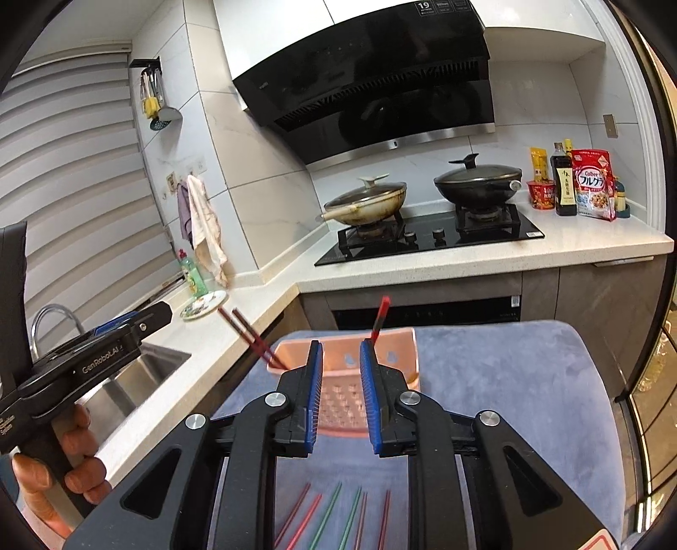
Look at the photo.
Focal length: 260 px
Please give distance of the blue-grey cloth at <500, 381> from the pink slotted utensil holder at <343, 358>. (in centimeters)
around 25 centimeters
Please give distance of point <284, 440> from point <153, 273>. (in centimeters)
around 117 centimeters
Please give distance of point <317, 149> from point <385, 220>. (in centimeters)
around 46 centimeters
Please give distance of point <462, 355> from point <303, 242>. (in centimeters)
around 87 centimeters
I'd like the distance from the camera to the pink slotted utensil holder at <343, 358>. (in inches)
around 14 inches
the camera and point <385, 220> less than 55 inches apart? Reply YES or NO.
YES
